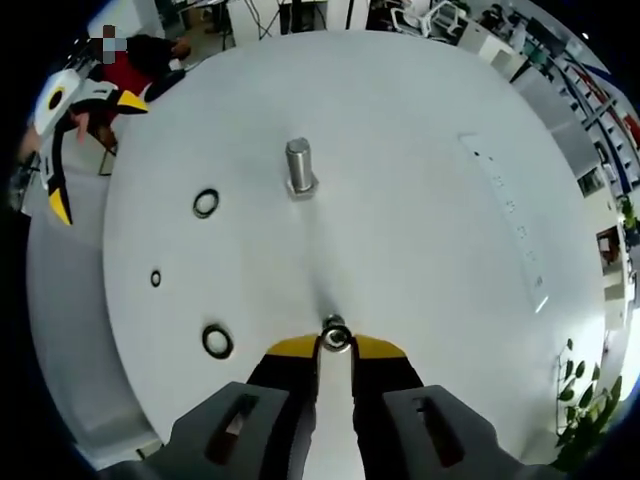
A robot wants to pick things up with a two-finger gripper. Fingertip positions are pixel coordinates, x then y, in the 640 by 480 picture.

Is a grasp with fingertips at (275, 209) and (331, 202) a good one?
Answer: No

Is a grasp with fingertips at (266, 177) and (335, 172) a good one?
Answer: Yes

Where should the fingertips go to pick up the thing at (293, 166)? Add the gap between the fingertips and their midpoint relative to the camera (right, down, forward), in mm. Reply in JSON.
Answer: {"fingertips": [[278, 162], [323, 175]], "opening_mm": 42, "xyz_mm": [-24, -65, 174]}

